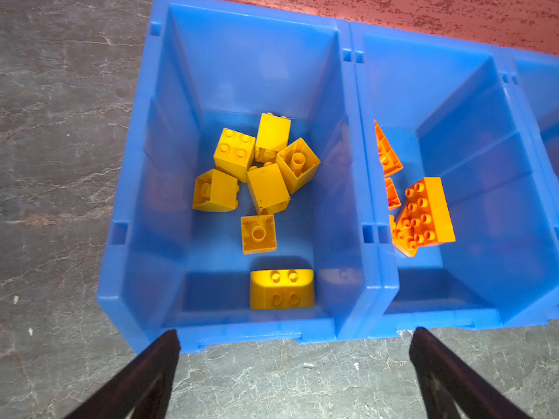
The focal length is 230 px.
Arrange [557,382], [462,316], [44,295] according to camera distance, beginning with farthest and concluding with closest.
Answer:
[557,382], [44,295], [462,316]

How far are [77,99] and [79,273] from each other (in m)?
0.177

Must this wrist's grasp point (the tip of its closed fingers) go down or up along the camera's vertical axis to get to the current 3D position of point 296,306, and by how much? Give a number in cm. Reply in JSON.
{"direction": "down", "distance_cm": 3.2}

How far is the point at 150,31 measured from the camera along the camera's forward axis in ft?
0.560

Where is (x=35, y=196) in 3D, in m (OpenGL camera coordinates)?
(-0.231, 0.012, -0.240)

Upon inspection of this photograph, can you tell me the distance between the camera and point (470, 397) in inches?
2.41

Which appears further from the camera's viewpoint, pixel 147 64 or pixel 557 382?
pixel 557 382

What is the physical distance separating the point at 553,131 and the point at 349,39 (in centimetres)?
29.8

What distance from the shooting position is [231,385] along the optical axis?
212 mm

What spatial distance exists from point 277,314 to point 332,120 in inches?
6.29

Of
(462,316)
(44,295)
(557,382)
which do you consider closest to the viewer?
(462,316)

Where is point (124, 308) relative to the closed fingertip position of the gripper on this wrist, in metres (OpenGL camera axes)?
(-0.085, 0.002, -0.034)

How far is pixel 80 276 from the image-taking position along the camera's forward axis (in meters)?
0.225

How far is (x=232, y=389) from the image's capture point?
0.212m

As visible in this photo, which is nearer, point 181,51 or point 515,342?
point 181,51

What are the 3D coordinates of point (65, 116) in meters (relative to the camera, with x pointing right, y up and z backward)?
(-0.226, 0.093, -0.265)

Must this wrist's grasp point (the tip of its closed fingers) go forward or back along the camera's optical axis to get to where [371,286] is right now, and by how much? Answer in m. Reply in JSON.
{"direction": "forward", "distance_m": 0.042}

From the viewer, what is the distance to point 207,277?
23.2cm

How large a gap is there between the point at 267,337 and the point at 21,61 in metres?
0.377

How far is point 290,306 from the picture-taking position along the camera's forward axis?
214 millimetres

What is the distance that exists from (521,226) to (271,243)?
0.211 m

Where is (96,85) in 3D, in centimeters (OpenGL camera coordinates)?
(-20.5, 13.1, -27.9)

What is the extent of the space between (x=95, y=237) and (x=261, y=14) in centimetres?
23.7

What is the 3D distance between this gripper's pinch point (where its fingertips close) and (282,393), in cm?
16.0

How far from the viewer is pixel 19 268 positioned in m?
0.222

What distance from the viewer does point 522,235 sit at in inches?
7.07

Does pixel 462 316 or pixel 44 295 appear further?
pixel 44 295
